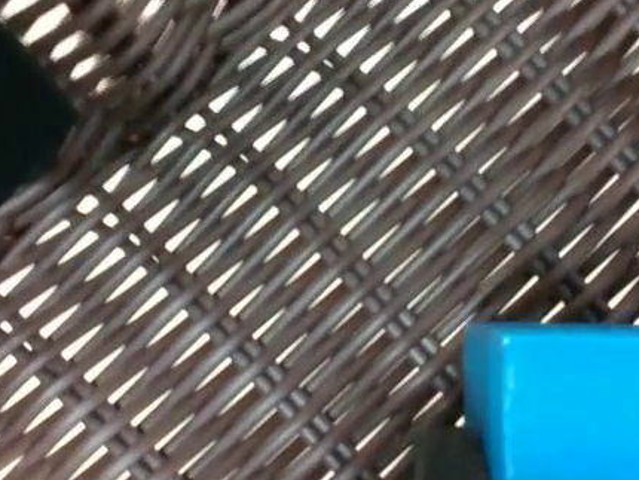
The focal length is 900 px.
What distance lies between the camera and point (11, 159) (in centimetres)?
13.0

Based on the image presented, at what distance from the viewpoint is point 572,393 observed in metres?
0.093

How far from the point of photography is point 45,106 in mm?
129

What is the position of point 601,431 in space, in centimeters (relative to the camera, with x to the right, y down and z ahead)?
(2.9, 1.9, 9.2)

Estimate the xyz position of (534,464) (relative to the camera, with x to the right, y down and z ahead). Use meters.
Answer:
(0.022, 0.023, 0.092)

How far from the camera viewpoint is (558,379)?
0.309 feet

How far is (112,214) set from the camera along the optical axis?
0.539ft

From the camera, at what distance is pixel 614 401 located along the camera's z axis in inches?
3.64

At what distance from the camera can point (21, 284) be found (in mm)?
162

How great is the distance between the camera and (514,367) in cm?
9.5

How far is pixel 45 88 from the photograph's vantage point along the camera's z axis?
0.128 m

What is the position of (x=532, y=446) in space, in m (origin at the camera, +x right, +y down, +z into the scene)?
(0.022, 0.021, 0.093)
